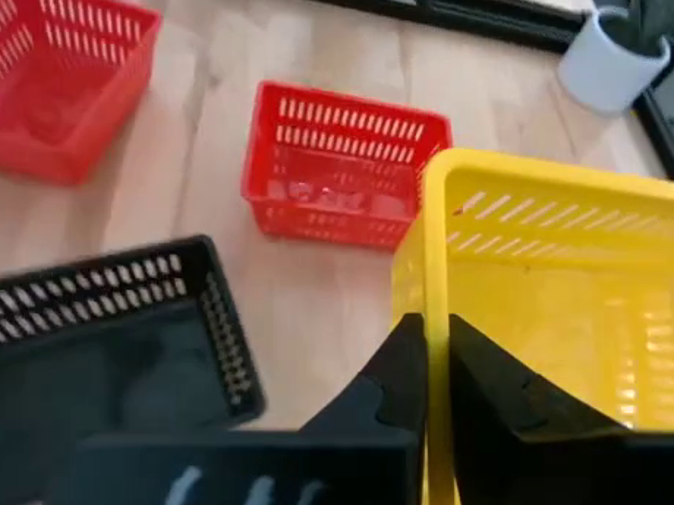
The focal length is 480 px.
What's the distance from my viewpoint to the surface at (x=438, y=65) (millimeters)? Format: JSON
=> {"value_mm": 501}
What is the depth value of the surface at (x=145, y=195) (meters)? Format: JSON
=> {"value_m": 0.352}
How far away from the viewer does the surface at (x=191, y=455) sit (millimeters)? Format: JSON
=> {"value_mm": 36}
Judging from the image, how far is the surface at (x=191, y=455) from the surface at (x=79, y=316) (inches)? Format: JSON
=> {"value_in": 11.3}
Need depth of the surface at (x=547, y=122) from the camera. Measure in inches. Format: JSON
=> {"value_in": 19.2}
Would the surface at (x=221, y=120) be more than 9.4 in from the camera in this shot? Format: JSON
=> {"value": true}
